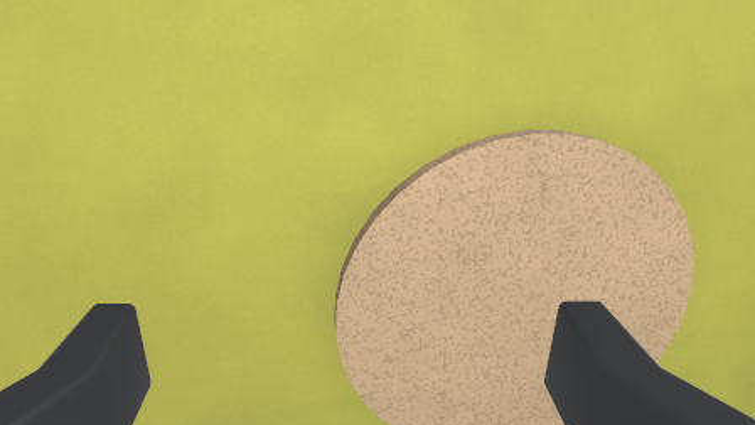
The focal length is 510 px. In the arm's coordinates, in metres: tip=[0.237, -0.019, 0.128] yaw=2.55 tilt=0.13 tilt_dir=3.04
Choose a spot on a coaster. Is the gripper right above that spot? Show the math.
Coaster: at (499, 280)
Spot straight below the gripper: (332, 270)
Gap right in the picture ≈ 0.043 m
Gap up in the picture ≈ -0.003 m
Picture right, in the arm's axes = (cos(yaw), sin(yaw)) = (cos(2.55), sin(2.55)) = (-0.830, 0.558)
Picture up, in the arm's axes = (-sin(yaw), cos(yaw)) = (-0.558, -0.830)
Move = gap right * picture right + gap up * picture up = 0.043 * (-0.830, 0.558) + (-0.003) * (-0.558, -0.830) = (-0.034, 0.026) m
New position = tip + move = (0.237, -0.019) + (-0.034, 0.026) = (0.203, 0.007) m
Distance to move = sqrt((-0.034)^2 + 0.026^2) = 0.043 m
Lined up (within 0.02 m)? 0.043 >= 0.02, so no
